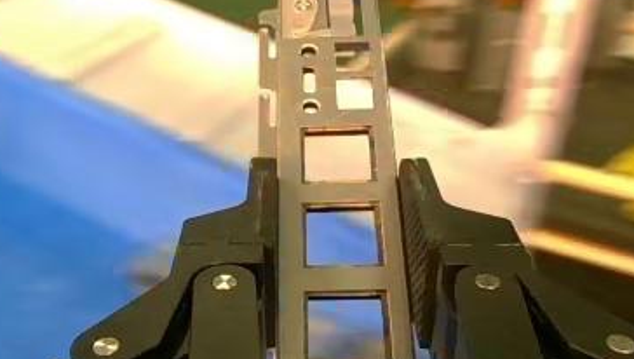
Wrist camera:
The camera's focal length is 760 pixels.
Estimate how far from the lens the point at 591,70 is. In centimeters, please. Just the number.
155.3
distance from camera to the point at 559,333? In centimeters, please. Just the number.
11.1
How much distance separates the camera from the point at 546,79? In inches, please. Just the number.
21.8
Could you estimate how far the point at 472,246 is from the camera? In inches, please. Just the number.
5.2
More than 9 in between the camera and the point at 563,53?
yep
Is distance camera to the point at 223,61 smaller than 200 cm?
yep
